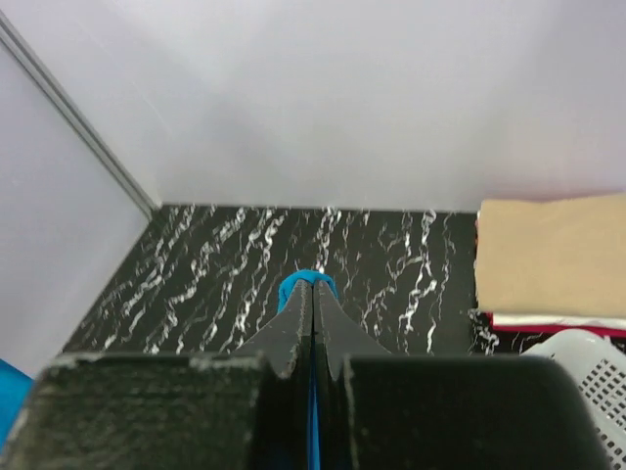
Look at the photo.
Prompt: How far away does the surface at (119, 47) sit from the point where this was shot?
Response: It's 68.9 centimeters away.

Prompt: What's the depth of the surface at (327, 254) in this frame?
Response: It's about 80.7 centimeters away.

Prompt: Which sits further from the lens, the surface at (421, 280) or the surface at (105, 265)?
Response: I'd go with the surface at (105, 265).

Prompt: How far back from the lens is the surface at (539, 274)?
Response: About 54.3 centimeters from the camera.

